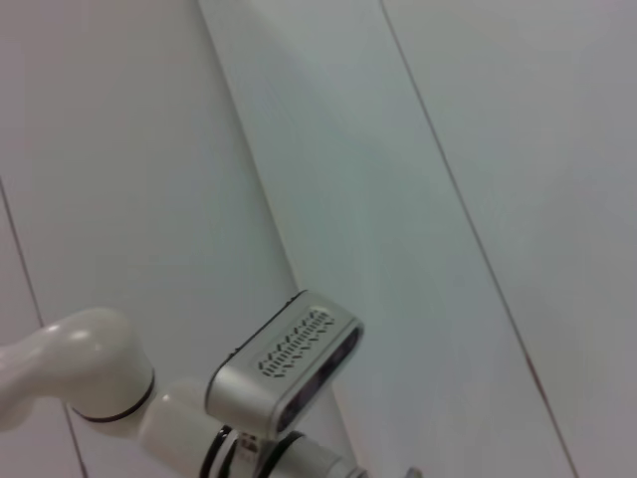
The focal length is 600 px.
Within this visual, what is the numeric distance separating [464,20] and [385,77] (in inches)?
5.56

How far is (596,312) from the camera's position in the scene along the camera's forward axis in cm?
60.3

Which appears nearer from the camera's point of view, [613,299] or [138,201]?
[613,299]

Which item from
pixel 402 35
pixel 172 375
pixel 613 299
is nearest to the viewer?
pixel 613 299

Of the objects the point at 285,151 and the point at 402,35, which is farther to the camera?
the point at 285,151

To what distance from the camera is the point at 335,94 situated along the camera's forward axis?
0.853m

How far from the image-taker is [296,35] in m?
0.903

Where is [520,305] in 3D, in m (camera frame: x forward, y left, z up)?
(0.672, -0.216, -0.072)

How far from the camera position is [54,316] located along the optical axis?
846 mm

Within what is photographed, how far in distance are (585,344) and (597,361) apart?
0.067 feet

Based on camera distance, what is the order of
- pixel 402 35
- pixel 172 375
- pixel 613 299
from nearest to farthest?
pixel 613 299 → pixel 402 35 → pixel 172 375

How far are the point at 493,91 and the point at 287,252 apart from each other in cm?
51.3

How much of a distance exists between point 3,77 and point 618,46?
834 millimetres

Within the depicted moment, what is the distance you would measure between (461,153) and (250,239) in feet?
1.505

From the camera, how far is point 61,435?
802 mm

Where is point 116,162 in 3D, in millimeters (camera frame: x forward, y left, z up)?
(959, 329, 123)

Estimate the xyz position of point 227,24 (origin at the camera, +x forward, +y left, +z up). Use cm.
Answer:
(105.5, 17.0, 37.6)

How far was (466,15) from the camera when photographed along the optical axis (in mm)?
641

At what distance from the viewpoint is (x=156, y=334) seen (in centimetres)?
90.5

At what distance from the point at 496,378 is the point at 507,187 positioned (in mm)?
234

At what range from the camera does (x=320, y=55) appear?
0.863 meters

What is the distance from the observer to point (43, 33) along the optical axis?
3.155ft
